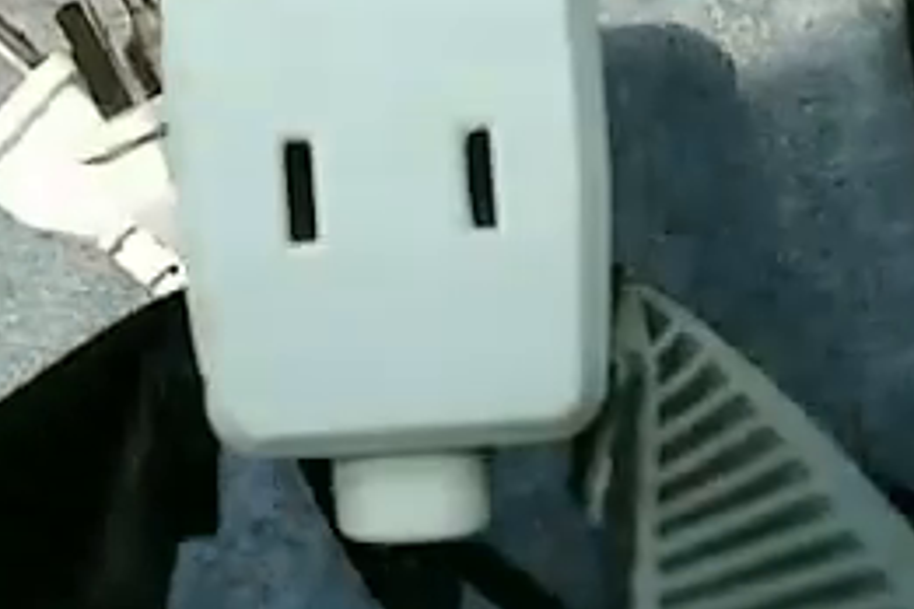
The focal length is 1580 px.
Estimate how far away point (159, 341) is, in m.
0.124
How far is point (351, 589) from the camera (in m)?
0.217
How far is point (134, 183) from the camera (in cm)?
20.9
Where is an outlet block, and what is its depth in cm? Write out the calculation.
Position in the image: (372, 89)
Endpoints: (166, 120), (599, 80)
Span in pixels = √((599 − 166)² + (120 − 80)²) = 435 px
Actual span ≈ 3.2 cm
Depth = focal length × actual span / span in pixels = 1580 × 3.2 / 435 = 11.6 cm
